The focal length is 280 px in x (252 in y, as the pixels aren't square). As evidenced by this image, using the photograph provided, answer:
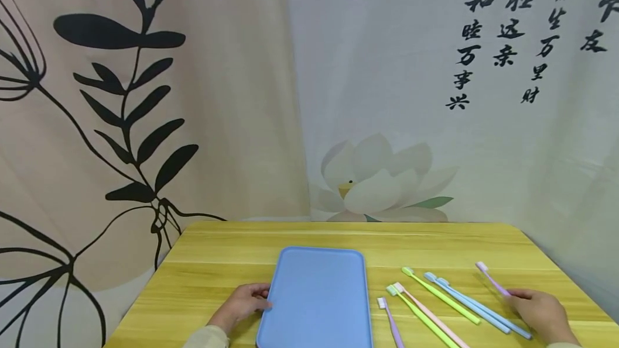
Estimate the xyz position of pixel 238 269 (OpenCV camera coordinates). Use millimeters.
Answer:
(-181, 270, 699)

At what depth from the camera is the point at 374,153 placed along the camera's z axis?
2.475ft

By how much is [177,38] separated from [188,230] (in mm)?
577

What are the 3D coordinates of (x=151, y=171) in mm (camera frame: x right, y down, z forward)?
(-411, -8, 707)

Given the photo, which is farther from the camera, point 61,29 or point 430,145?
point 430,145

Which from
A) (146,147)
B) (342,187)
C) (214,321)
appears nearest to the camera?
(214,321)

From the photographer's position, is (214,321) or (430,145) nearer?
(214,321)

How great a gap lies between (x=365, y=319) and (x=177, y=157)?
24.55 inches

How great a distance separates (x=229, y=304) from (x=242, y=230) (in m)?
0.342

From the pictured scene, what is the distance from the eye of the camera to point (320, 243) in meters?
0.785

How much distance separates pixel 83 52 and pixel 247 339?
0.693 metres

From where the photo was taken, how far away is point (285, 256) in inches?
28.43

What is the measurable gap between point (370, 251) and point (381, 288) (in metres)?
0.131

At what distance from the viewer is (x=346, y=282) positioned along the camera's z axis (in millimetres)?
648

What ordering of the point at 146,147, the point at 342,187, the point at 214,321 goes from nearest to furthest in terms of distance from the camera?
the point at 214,321, the point at 146,147, the point at 342,187

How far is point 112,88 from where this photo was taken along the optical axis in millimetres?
580

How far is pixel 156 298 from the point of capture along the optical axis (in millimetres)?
609

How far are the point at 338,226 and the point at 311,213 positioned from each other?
0.094 metres

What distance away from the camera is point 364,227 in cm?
85.6

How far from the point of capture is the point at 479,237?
2.641 ft

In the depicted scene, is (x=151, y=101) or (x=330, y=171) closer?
(x=151, y=101)

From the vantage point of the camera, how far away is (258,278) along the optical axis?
666mm

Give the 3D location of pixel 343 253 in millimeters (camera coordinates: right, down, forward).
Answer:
(90, 233, 740)
